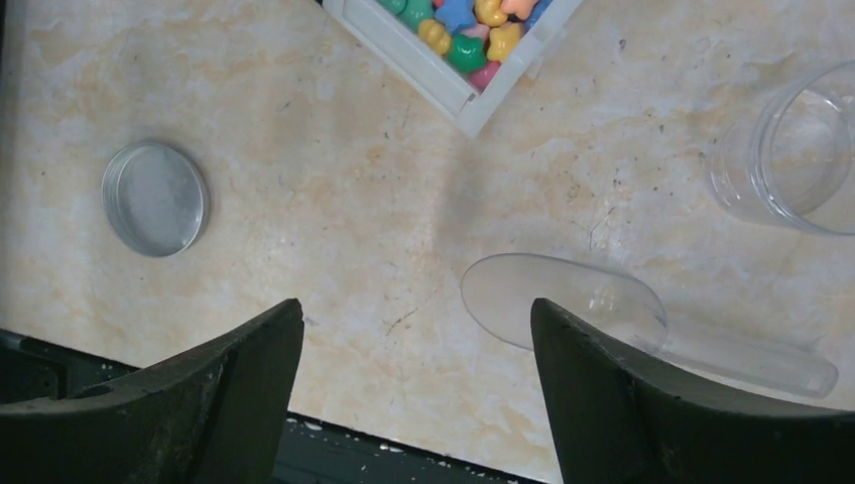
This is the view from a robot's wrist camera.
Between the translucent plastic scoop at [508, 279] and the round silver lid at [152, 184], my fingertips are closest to the translucent plastic scoop.
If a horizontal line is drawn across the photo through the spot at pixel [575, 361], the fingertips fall above it.
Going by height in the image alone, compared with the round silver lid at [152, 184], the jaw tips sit lower.
